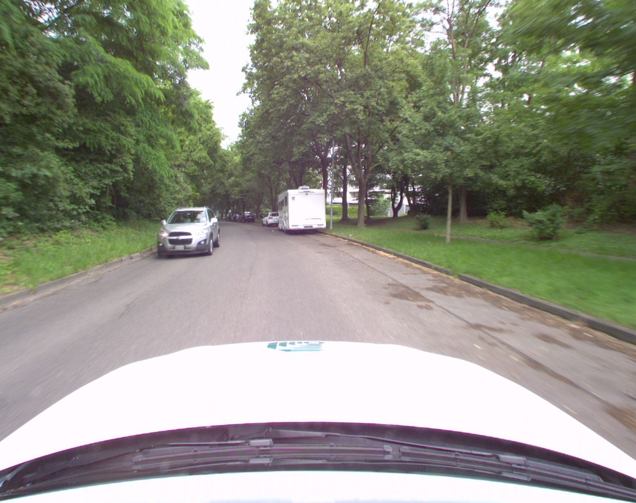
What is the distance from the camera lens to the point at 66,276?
7.51 meters

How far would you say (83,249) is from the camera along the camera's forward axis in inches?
378

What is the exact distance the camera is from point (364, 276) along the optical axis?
823 centimetres

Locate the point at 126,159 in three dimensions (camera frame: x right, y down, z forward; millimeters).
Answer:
(-7378, -3481, 12610)

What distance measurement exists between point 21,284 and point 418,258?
928 cm

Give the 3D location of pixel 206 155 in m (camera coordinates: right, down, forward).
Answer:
(-10.78, -9.01, 31.85)

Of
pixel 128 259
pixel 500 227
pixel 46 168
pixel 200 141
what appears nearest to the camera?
pixel 46 168

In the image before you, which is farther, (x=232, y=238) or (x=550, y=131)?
(x=232, y=238)

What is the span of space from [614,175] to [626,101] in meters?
12.9

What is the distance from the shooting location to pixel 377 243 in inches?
546

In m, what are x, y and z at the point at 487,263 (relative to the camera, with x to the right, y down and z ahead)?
(3.72, 0.22, 8.24)

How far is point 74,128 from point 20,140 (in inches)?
57.4

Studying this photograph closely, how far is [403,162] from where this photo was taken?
12.8 m

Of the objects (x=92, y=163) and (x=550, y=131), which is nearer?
(x=550, y=131)

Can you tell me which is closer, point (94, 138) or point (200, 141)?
point (94, 138)

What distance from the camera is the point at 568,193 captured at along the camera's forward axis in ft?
62.7

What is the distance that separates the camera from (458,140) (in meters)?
12.0

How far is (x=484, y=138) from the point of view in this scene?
38.4 feet

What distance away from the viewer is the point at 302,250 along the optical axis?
13609 mm

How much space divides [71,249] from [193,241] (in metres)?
3.73

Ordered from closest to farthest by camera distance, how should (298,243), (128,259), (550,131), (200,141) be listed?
(550,131) < (128,259) < (298,243) < (200,141)

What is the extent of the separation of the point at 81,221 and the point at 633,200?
22.9 metres

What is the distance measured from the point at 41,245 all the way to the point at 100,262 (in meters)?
1.49
